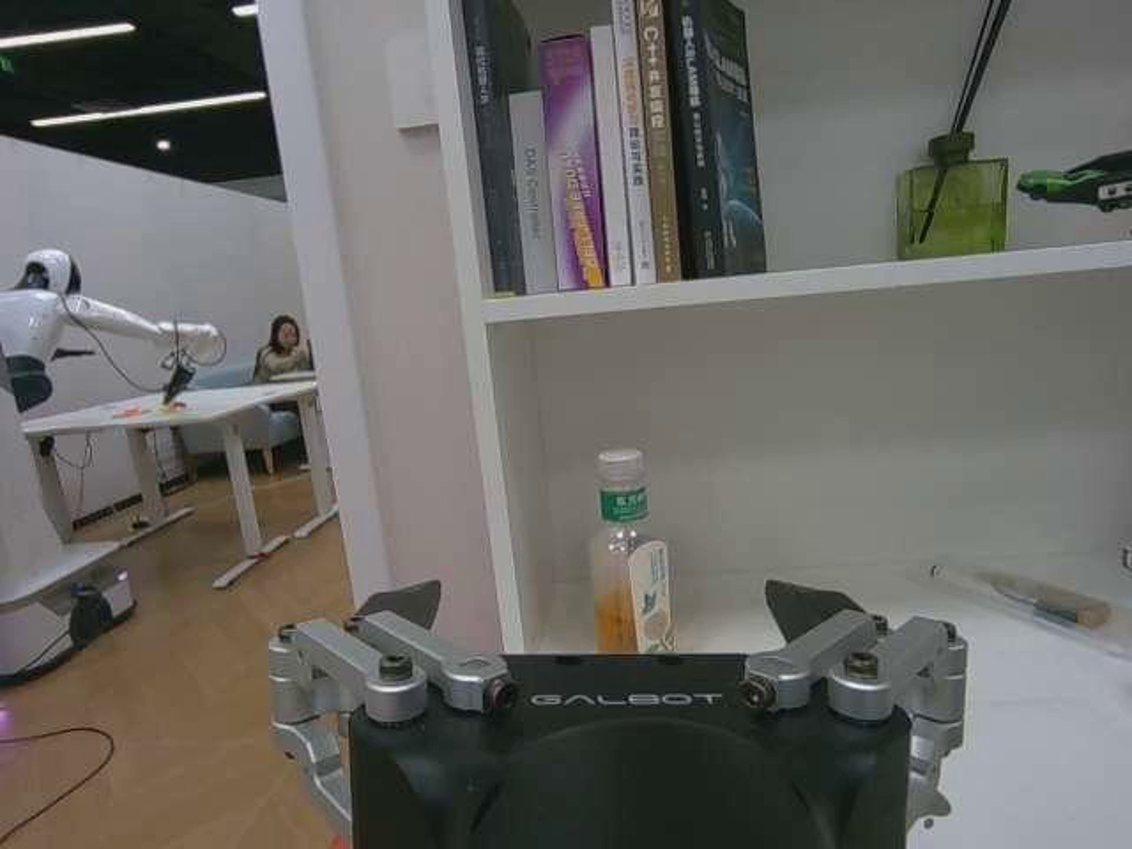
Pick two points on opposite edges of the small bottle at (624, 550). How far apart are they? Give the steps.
Real size ≈ 6.7 cm
Edge pixels: (592, 553), (666, 548)
Size in the image = √((666 - 592)² + (553 - 548)²) = 74 px
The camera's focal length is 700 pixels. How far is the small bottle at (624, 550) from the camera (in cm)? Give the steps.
Distance = focal length × real size / size in the image = 700 × 6.7 / 74 = 63.4 cm
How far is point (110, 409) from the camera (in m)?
3.326
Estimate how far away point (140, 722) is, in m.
2.016
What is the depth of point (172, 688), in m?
2.190
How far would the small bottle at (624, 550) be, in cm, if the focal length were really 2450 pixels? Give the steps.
Distance = focal length × real size / size in the image = 2450 × 6.7 / 74 = 221.8 cm
